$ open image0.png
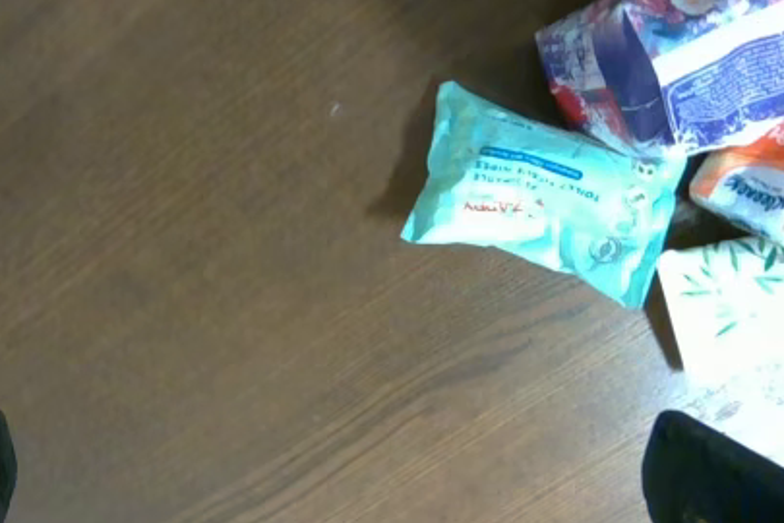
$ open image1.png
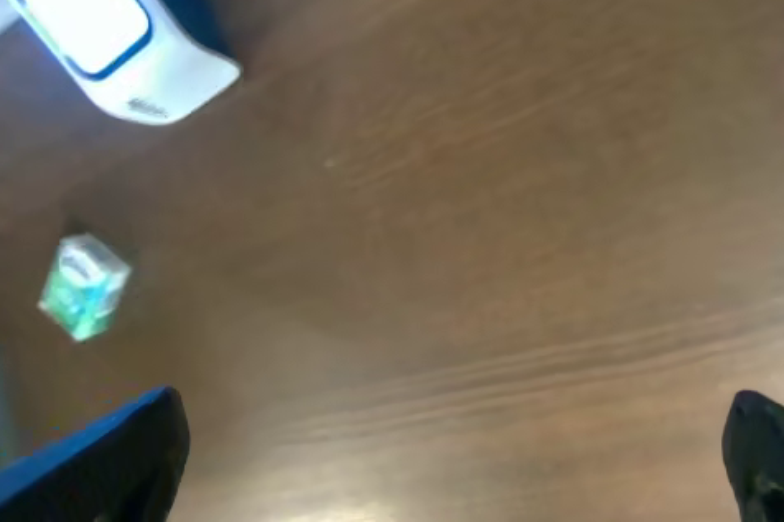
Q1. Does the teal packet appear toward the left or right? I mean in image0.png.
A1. right

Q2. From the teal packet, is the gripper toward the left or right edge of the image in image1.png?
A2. right

